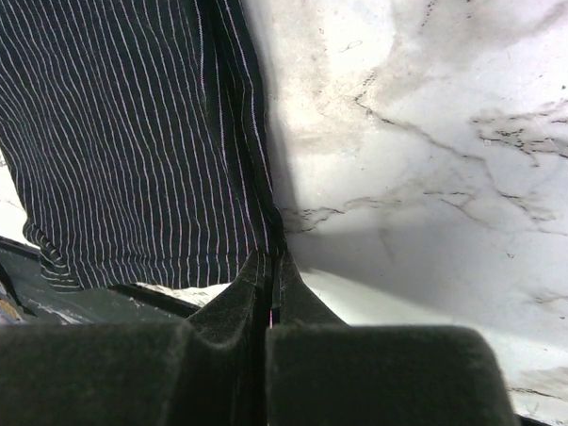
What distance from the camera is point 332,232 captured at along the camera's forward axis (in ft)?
0.448

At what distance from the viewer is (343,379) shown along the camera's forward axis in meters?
0.030

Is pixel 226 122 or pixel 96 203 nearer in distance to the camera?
pixel 226 122

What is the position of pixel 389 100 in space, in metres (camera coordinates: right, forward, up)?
(0.029, 0.100, 0.031)

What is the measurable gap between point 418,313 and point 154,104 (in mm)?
126

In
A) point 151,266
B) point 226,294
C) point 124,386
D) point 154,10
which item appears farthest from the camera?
point 151,266

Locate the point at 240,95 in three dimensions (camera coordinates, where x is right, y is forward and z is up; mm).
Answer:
(-14, 120, 38)

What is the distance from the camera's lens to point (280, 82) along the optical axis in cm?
11.4

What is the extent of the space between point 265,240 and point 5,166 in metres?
0.213

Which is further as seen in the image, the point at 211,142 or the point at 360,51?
the point at 211,142

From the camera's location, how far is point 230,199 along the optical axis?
14.4 cm

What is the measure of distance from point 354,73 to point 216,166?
62 millimetres

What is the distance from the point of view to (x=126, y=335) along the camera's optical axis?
33 millimetres

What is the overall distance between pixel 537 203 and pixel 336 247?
0.066 metres

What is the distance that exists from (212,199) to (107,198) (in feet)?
0.219

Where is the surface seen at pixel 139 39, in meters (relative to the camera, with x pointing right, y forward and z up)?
(-0.050, 0.127, 0.060)

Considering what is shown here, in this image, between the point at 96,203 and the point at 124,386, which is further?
the point at 96,203

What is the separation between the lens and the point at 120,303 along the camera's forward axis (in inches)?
11.13

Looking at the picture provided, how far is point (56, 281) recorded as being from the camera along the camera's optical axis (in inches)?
9.20

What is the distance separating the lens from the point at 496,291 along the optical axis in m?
0.115

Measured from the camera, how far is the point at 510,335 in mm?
122

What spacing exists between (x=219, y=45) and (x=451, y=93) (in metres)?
0.069

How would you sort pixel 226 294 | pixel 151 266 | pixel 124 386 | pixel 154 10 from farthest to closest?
1. pixel 151 266
2. pixel 154 10
3. pixel 226 294
4. pixel 124 386
